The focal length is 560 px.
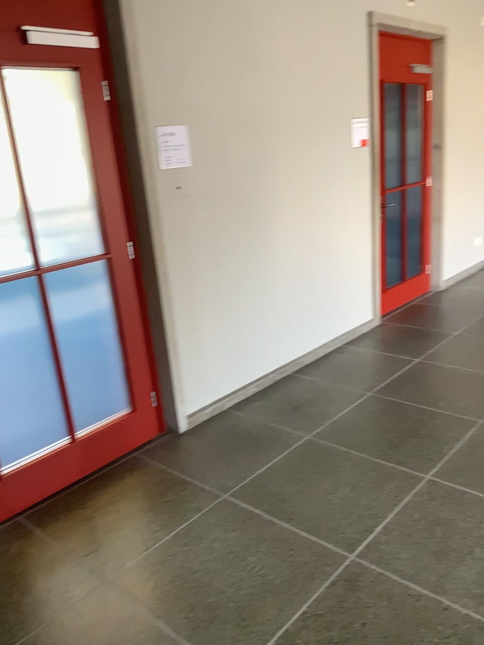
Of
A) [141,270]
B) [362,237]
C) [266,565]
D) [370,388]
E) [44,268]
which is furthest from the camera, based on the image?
[362,237]

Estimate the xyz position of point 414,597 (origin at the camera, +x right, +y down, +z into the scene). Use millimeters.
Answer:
(606, 962, 1956)

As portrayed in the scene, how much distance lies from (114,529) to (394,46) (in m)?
4.43

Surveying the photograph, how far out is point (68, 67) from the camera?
2.52 metres

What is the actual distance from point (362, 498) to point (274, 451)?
1.98ft

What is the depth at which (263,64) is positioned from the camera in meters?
3.43

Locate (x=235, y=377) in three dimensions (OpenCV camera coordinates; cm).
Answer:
(-5, 36, 360)

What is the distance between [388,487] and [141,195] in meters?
1.89

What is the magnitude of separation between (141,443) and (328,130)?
2535 millimetres

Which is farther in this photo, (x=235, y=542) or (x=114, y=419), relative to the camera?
(x=114, y=419)

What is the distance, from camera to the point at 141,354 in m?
3.08

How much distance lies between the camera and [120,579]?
2155 mm

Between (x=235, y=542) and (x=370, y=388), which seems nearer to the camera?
(x=235, y=542)

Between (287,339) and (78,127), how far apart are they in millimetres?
2021

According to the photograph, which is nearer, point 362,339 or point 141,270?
point 141,270

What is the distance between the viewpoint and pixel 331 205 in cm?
416

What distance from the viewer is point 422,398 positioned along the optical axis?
3436 mm

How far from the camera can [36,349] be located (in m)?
2.68

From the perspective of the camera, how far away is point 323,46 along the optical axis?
385 centimetres

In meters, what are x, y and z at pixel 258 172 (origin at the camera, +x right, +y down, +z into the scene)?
(0.10, -0.95, 3.51)

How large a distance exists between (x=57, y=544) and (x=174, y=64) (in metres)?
2.42

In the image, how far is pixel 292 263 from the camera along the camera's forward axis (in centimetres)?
389

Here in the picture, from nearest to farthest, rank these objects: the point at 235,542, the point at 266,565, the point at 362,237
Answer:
1. the point at 266,565
2. the point at 235,542
3. the point at 362,237
